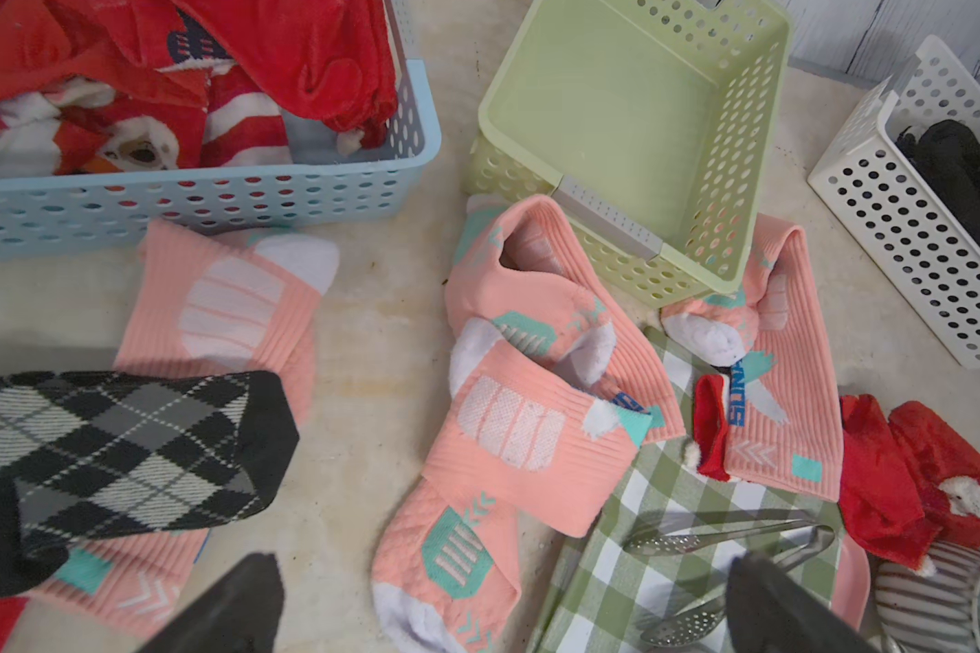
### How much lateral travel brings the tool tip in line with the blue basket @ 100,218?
20.3 centimeters to the left.

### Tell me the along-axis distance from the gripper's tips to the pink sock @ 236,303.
15.5 centimeters.

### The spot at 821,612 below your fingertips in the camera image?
Yes.

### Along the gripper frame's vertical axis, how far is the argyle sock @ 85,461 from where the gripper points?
7.2 centimeters down.

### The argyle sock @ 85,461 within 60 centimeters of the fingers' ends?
Yes.

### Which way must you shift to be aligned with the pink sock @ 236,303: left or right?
Left.

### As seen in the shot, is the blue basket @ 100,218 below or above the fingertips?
Above.

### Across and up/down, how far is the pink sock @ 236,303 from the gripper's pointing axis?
13.3 centimeters to the left, 2.0 centimeters down.

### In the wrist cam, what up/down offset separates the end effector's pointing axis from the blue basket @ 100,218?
1.8 centimeters up.

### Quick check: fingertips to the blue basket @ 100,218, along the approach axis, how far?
17.2 centimeters.

